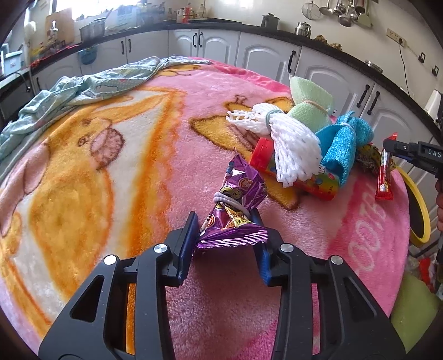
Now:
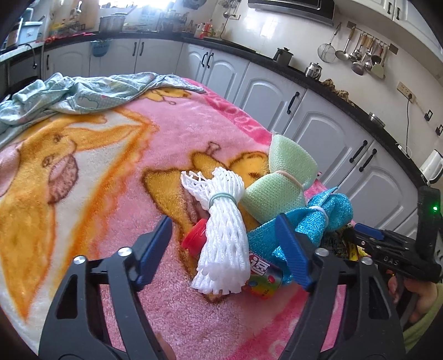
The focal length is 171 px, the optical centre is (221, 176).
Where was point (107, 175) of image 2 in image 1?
[155, 131]
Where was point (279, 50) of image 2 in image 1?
[264, 16]
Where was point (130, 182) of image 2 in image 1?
[181, 131]
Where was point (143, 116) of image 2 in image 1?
[166, 87]
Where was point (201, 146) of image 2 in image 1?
[230, 98]
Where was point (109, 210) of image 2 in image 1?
[169, 154]
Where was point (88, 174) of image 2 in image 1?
[134, 135]
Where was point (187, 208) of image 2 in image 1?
[239, 140]
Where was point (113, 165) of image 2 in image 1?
[157, 123]
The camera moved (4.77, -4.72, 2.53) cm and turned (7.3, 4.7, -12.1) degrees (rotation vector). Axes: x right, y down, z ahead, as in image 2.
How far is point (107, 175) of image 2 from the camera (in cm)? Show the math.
Same point in image 1: (155, 131)
Lens distortion: too large to triangulate
Estimated depth: about 16.8 cm
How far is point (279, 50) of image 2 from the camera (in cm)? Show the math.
Same point in image 1: (264, 16)
Lens distortion: too large to triangulate
Estimated depth: about 99.8 cm
